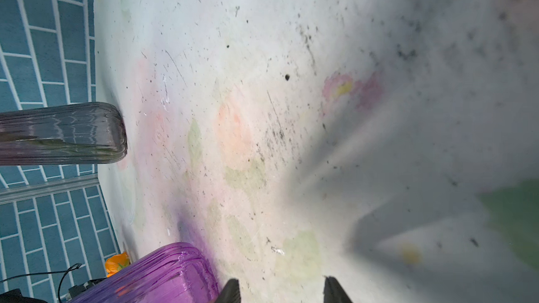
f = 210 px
How far should you strafe to line up with the dark vase near 75,133? A rough figure will do. Write numbers in words.
Left by thirteen inches
Ignoring left-right and up-down, how far ahead of the fingers along the gripper's axis is the dark vase near 75,133? A rough figure will do. Write numbers in words.
Eleven inches
